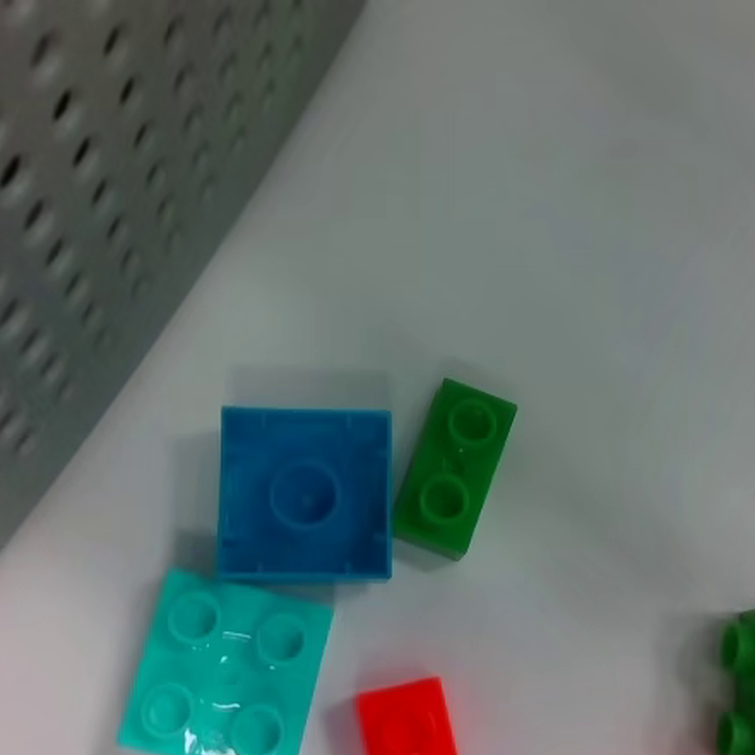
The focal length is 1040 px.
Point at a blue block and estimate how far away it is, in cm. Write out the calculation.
Pixel: (305, 475)
Edge pixels: (219, 494), (389, 494)
Size in the image = 389 - 219 = 170 px
Actual size: about 3.1 cm
Depth = focal length * actual size / size in the image = 1040 * 3.1 / 170 = 19.0 cm
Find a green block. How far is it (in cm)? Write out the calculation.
Pixel: (445, 487)
Edge pixels: (424, 546), (480, 393)
Size in the image = sqrt((480 - 424)^2 + (546 - 393)^2) = 163 px
Actual size: about 3.1 cm
Depth = focal length * actual size / size in the image = 1040 * 3.1 / 163 = 19.8 cm
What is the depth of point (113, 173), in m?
0.14
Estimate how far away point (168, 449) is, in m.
0.20
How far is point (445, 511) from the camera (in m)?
0.19
